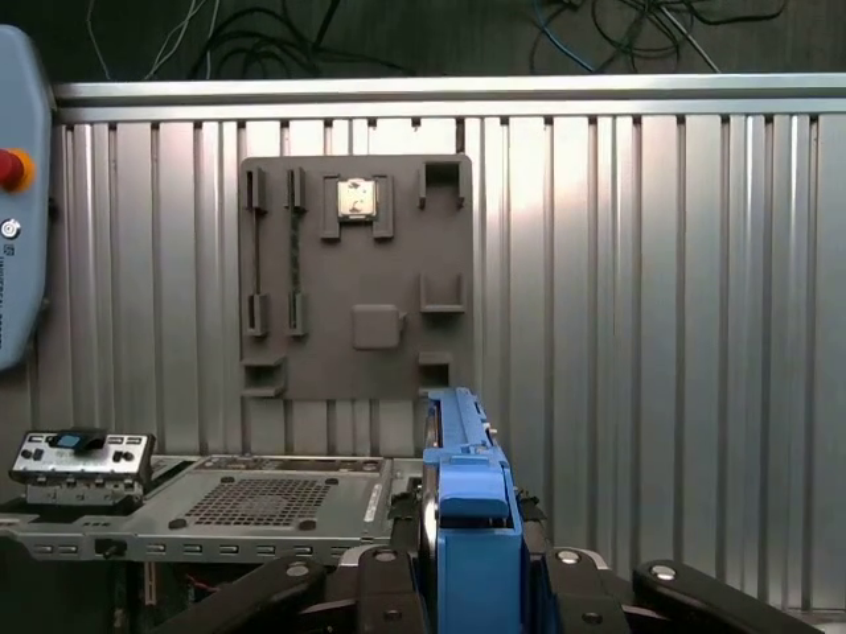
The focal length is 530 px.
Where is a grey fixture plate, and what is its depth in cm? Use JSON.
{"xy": [357, 278], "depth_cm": 46.7}
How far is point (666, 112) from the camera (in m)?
0.467
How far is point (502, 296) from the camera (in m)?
0.476
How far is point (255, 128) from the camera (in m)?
0.472
